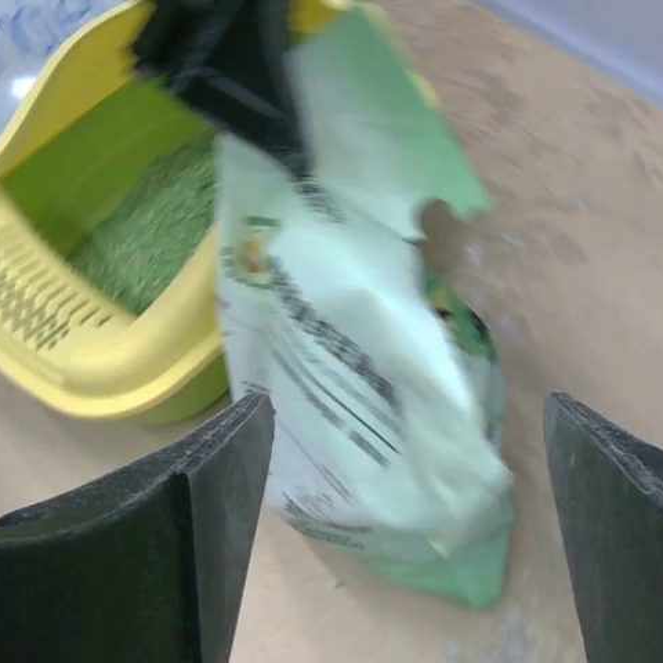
[request] Question for the scene: gripper goes 20 centimeters ahead in its facing direction — is the litter box @ column 115, row 365 still beyond it? Write 1 for yes and 0 for no.
[reply] 0
[request] Robot, is the bag @ column 355, row 339 under 20 centimeters from your finger tips? Write 1 for yes and 0 for no.
[reply] 1
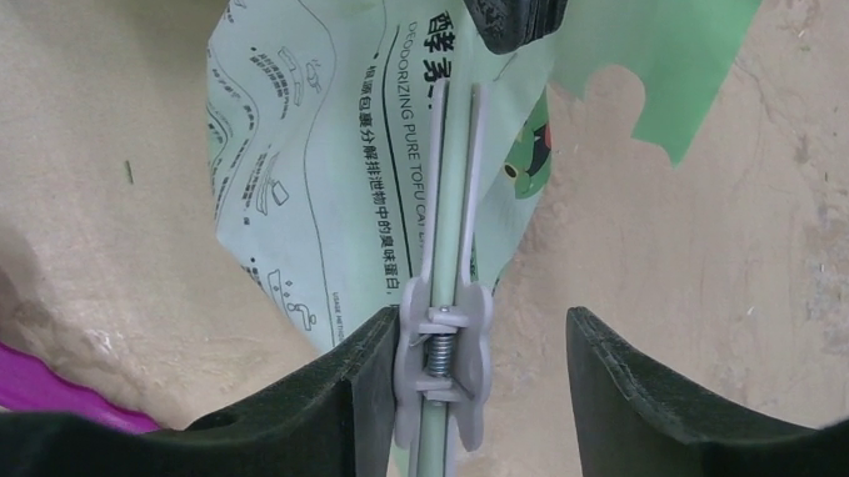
[request] Question for the scene: gripper goes 6.2 centimeters ahead in its facing direction — is the purple scoop @ column 3, row 373 still beyond it? Write 1 for yes and 0 for no.
[reply] 0
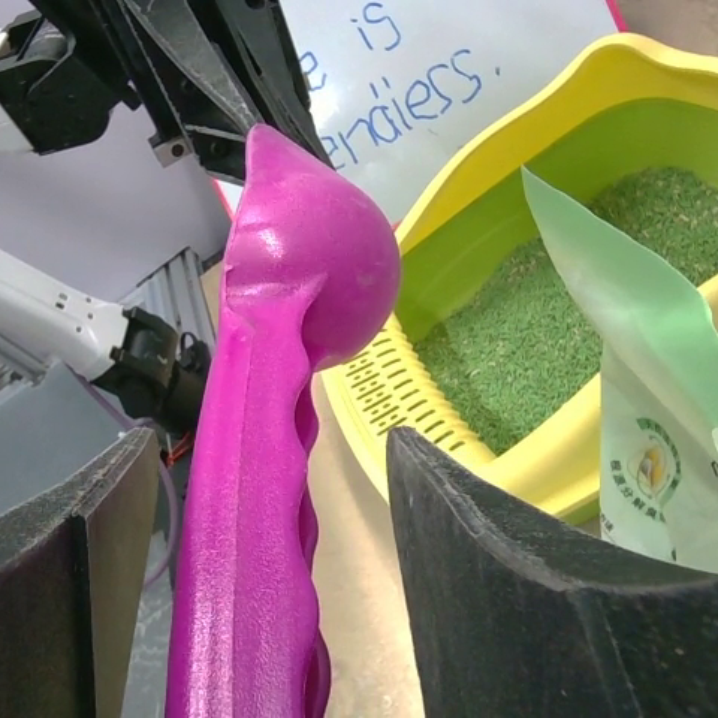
[request] Question for the scene: gripper goes 2 centimeters ahead in its facing direction — is the bag @ column 700, row 474 still beyond it? Write 1 for yes and 0 for no.
[reply] 1
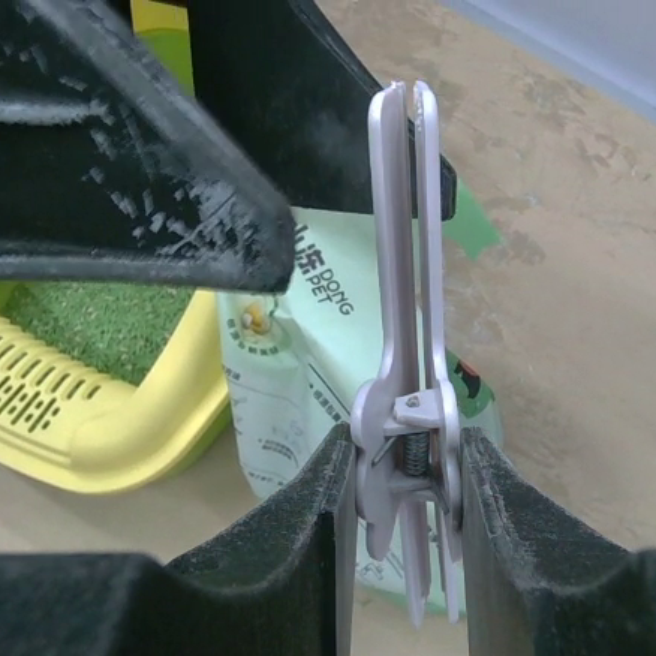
[request] Question for the scene: gripper goes 7 centimeters ahead in its facing direction — is the litter box @ column 95, row 433 still beyond it? Write 1 for yes and 0 for no.
[reply] 1
